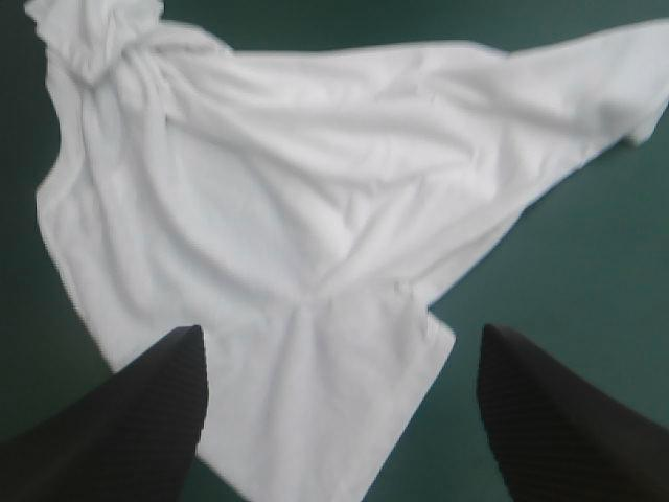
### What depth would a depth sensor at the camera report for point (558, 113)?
I'd estimate 413 mm.

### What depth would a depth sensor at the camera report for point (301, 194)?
I'd estimate 429 mm.

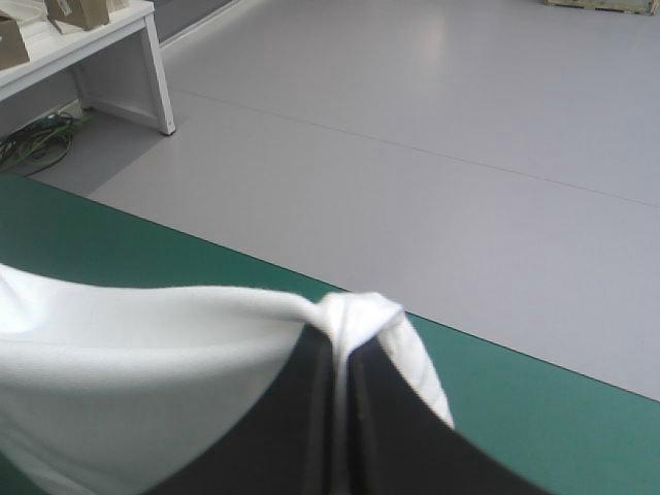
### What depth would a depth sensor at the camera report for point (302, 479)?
I'd estimate 61 mm.

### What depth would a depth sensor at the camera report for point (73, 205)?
I'd estimate 856 mm.

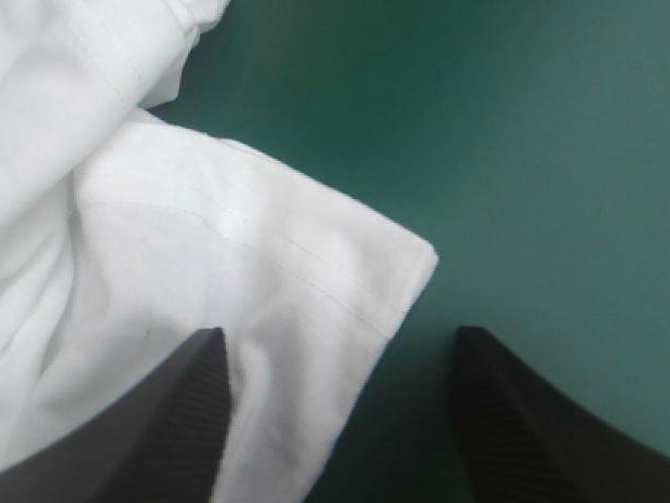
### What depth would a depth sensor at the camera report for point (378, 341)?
I'd estimate 126 mm.

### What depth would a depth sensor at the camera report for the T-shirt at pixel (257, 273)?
I'd estimate 131 mm.

